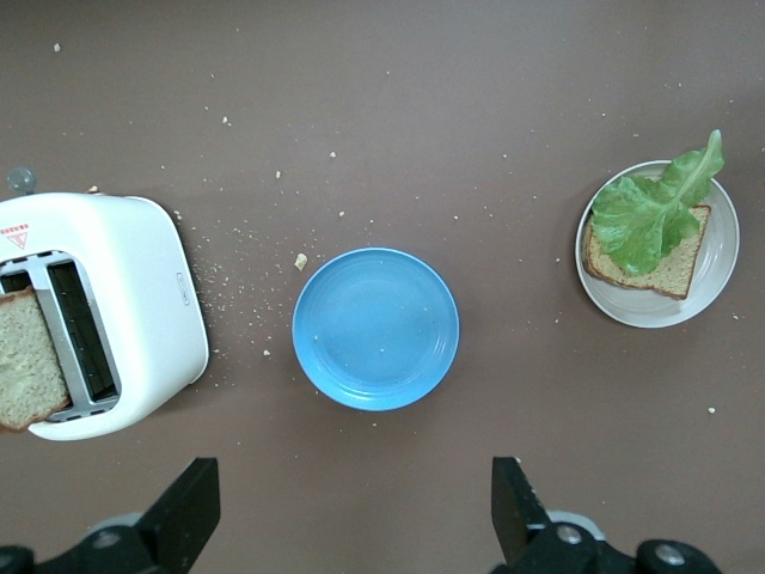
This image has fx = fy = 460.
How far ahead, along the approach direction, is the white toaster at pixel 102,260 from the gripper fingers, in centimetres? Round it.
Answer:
~24 cm
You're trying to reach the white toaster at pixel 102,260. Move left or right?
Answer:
Left
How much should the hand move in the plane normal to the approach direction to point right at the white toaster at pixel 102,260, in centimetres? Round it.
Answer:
Left: 24 cm and up: 7 cm
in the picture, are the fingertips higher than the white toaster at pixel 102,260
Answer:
No
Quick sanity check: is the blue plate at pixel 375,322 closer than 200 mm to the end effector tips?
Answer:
No
